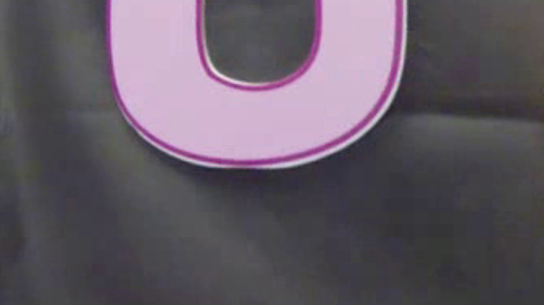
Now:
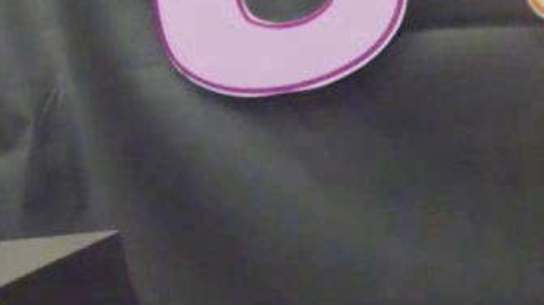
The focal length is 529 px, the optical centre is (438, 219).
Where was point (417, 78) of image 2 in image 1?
[402, 171]
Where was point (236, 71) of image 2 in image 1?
[192, 134]
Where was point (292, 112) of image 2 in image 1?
[253, 191]
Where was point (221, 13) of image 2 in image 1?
[181, 60]
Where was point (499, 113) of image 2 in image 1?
[492, 221]
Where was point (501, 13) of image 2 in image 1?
[510, 104]
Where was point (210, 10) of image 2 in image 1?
[169, 54]
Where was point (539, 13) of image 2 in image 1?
out of view
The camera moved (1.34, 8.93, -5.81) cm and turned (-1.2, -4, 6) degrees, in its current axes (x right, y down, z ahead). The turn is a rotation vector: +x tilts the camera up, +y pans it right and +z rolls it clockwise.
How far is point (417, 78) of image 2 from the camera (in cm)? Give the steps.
In image 1: (402, 171)
Lens distortion: too large to triangulate
Estimated depth: about 42.4 cm
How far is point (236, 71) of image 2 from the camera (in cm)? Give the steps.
In image 1: (192, 134)
Lens distortion: too large to triangulate
Estimated depth: about 42.9 cm
